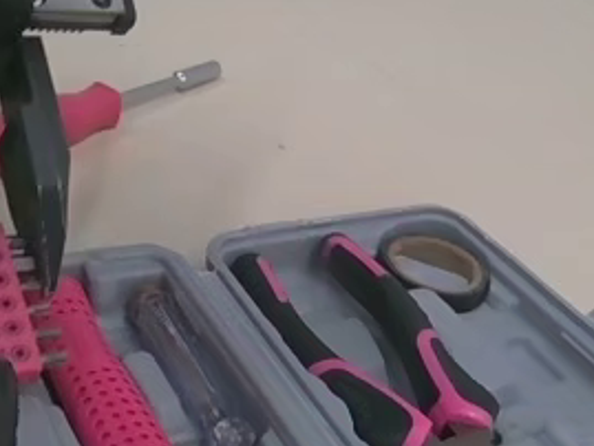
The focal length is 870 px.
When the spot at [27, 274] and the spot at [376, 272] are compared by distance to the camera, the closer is the spot at [27, 274].
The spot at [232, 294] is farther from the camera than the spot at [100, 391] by 52 mm.
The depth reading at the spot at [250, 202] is 362 mm.
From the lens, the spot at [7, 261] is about 244 mm away.
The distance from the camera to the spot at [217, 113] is 433 mm.
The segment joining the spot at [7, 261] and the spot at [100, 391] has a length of 47 mm.
